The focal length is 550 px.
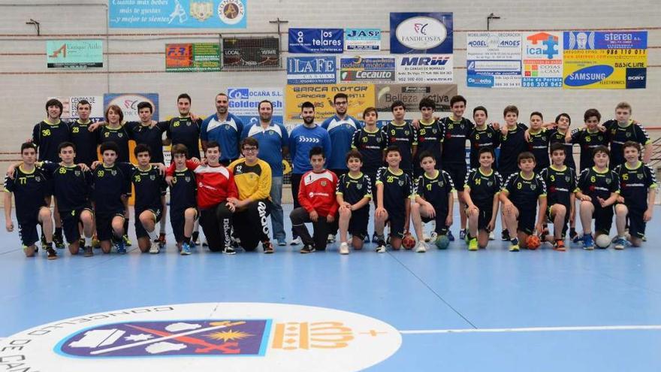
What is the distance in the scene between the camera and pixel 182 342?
9.91ft

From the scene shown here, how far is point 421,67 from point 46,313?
1174cm

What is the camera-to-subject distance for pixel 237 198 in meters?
6.64

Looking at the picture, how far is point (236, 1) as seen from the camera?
14.0 metres

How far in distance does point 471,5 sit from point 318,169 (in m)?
9.15

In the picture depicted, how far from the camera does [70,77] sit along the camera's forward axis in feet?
45.8

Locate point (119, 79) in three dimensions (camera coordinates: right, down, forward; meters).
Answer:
(-5.33, -2.70, 14.02)

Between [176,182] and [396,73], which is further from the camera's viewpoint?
[396,73]

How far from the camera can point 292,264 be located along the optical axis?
18.6 feet

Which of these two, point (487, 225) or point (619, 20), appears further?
point (619, 20)

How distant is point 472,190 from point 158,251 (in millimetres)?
3911

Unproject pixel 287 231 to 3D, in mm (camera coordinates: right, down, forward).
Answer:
(-677, 718, 8688)

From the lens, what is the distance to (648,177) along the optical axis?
22.8 feet

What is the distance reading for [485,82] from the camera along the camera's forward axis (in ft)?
45.9

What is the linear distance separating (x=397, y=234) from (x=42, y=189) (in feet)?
13.9

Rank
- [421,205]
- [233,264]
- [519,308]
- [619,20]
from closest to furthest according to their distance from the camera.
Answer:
[519,308] < [233,264] < [421,205] < [619,20]

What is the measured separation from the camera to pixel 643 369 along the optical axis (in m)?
2.59

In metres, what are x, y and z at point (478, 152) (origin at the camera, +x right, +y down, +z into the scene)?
(2.05, -0.46, 7.68)

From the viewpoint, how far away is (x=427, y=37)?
548 inches

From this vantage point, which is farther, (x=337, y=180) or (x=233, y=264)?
(x=337, y=180)

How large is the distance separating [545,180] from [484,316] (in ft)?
13.4

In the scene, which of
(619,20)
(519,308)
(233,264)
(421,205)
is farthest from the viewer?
(619,20)

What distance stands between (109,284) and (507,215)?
14.4 feet
